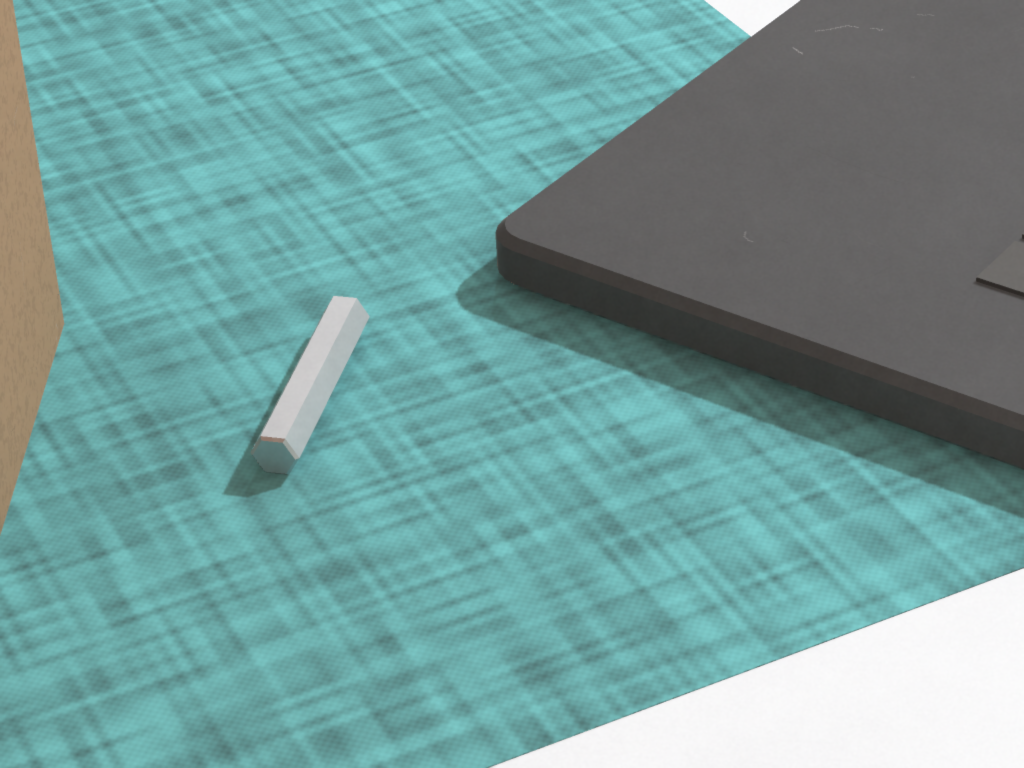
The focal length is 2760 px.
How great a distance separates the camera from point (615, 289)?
0.547 meters

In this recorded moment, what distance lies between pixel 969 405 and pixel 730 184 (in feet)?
0.294

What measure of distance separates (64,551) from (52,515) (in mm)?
12

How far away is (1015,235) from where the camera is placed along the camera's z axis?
1.813 ft

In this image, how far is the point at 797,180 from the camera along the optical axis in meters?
0.574

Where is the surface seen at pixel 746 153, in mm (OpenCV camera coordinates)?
(50, -49, 584)

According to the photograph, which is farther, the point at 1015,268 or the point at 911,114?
the point at 911,114

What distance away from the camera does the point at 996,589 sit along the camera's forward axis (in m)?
0.480

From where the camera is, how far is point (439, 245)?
58.1 centimetres

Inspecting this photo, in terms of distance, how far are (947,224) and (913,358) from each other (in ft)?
0.161

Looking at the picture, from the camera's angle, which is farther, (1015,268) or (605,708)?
(1015,268)

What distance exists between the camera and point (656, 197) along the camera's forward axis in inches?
22.46

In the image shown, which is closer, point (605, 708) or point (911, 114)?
point (605, 708)

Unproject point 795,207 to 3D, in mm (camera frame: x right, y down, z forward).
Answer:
(58, -36, 565)

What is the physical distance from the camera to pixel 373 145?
2.026 ft

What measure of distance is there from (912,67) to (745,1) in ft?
0.226

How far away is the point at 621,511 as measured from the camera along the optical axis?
19.79 inches

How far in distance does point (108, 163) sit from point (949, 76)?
18.8 centimetres

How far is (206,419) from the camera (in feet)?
1.746

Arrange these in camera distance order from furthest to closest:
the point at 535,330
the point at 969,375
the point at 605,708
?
the point at 535,330, the point at 969,375, the point at 605,708

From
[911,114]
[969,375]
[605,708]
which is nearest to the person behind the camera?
[605,708]

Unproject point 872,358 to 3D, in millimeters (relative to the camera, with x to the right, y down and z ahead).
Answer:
(68, -5, 519)

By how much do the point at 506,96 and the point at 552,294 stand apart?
0.294ft
